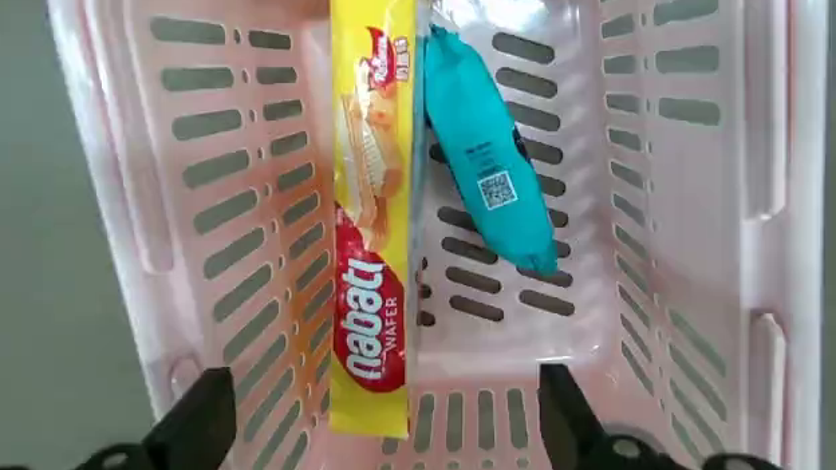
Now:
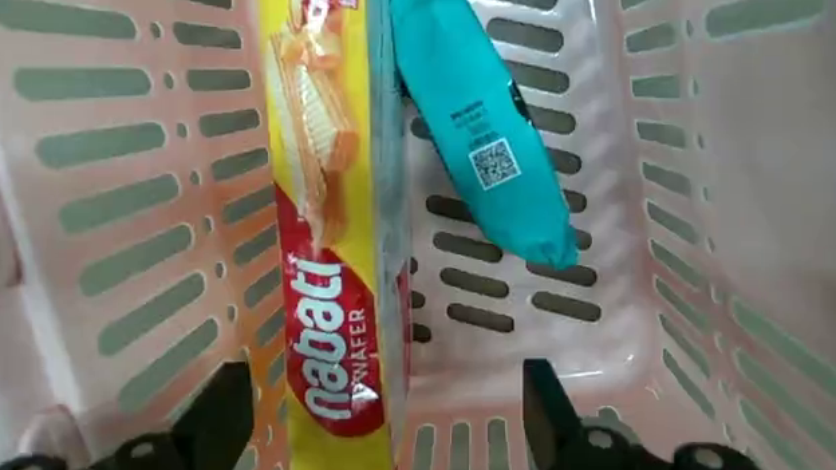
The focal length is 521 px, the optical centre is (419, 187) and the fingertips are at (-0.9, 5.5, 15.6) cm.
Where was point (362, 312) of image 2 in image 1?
[395, 300]
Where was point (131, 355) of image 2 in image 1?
[230, 323]
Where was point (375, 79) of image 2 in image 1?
[415, 129]
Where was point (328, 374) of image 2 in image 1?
[367, 344]
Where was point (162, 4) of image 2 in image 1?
[249, 55]
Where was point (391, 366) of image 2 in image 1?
[410, 342]
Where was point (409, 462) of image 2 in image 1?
[414, 420]
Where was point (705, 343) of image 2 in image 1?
[649, 337]
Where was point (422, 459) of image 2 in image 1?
[424, 419]
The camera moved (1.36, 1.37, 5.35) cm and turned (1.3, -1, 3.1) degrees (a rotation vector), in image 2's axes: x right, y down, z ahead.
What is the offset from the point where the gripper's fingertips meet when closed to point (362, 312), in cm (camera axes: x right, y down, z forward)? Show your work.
Match in image 1: (395, 300)
Lens distortion: small
Without the rotation = (395, 300) rotated by (-1.3, 1, -3.1) degrees = (410, 313)
Parallax in x = 410 - 362 = 48 px
Pixels from centre = 410 - 419 = -9 px
Depth = (focal length * move right - pixels from centre * move ahead) / parallax = (521 * 1.36 - (-9) * 5.35) / 48 = (708.56 - (-48.15)) / 48 = 756.71 / 48 = 15.8 cm
Right of the camera = (x - centre x) * depth / focal length = (362 - 419) * 15.8 / 521 = -1.7 cm
Down from the camera = (y - centre y) * depth / focal length = (312 - 187) * 15.8 / 521 = 3.8 cm
From the fingertips = (right, down, depth) - fingertips = (-1.7, 3.8, 15.8) - (-0.9, 5.5, 15.6) = (-0.8, -1.7, 0.2) cm
Would closing now pinch that exact spot? maybe
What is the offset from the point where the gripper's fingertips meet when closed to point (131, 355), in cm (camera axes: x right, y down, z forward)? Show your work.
Match in image 1: (230, 323)
Lens distortion: small
Without the rotation = (230, 323) rotated by (-1.3, 1, -3.1) degrees = (247, 345)
Parallax in x = 247 - 131 = 116 px
Pixels from centre = 247 - 419 = -172 px
Depth = (focal length * move right - pixels from centre * move ahead) / parallax = (521 * 1.36 - (-172) * 5.35) / 116 = (708.56 - (-920.2)) / 116 = 1628.76 / 116 = 14.0 cm
Right of the camera = (x - centre x) * depth / focal length = (131 - 419) * 14.0 / 521 = -7.7 cm
Down from the camera = (y - centre y) * depth / focal length = (355 - 187) * 14.0 / 521 = 4.5 cm
From the fingertips = (right, down, depth) - fingertips = (-7.7, 4.5, 14.0) - (-0.9, 5.5, 15.6) = (-6.8, -1.0, -1.6) cm
Would closing now pinch that exact spot? no
